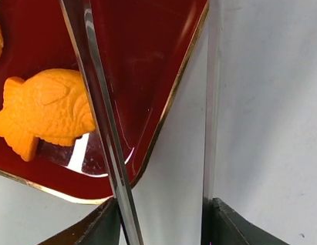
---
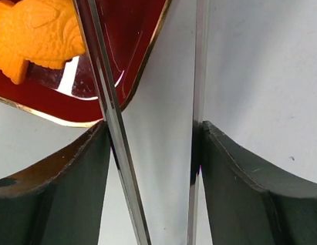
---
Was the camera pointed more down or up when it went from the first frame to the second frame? Down
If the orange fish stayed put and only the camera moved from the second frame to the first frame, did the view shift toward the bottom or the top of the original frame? The top
